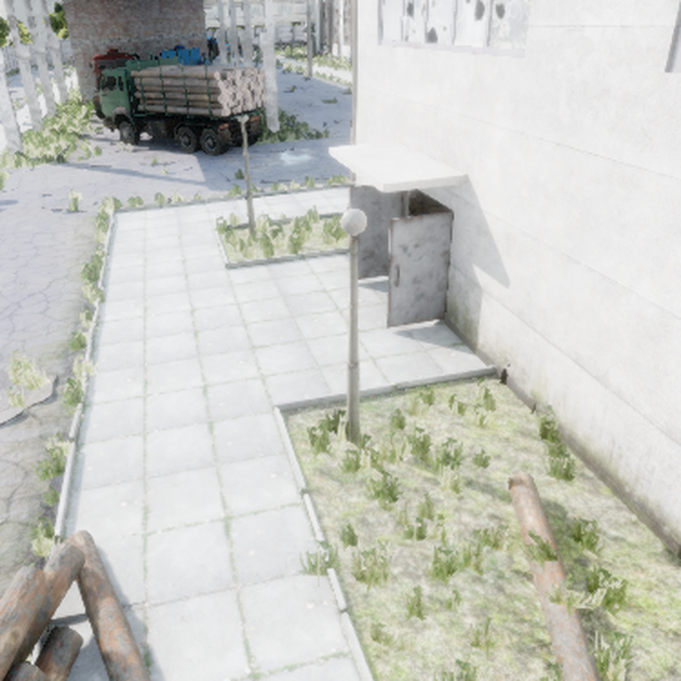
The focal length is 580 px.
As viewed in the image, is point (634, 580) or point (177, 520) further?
point (177, 520)

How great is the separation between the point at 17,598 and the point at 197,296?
8.42 meters

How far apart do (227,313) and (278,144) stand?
17642 millimetres

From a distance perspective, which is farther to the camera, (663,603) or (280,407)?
(280,407)

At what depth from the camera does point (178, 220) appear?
17.6m

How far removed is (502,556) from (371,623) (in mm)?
1729

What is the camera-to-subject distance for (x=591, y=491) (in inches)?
311

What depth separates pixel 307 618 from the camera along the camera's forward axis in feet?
20.5

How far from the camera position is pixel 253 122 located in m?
26.2

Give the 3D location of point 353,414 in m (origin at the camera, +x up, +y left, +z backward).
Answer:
(-1.02, -0.13, -8.37)

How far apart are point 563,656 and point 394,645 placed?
4.95ft

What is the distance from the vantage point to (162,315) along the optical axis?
1209cm

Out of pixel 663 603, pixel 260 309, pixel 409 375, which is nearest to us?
pixel 663 603

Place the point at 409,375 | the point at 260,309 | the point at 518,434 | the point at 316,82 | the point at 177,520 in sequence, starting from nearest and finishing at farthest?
the point at 177,520
the point at 518,434
the point at 409,375
the point at 260,309
the point at 316,82

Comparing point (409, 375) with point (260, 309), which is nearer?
point (409, 375)

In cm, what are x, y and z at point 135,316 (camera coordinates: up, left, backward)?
(53, 443, -1203)

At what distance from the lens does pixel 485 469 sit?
821cm

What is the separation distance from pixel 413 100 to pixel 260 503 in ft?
26.8

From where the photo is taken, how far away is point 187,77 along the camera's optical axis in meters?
23.9

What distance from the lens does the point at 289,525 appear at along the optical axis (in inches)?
287

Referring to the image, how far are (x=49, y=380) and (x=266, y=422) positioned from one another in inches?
159

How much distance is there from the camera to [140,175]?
22.8m

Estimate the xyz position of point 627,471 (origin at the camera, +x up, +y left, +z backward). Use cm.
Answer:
(-153, -340, -758)
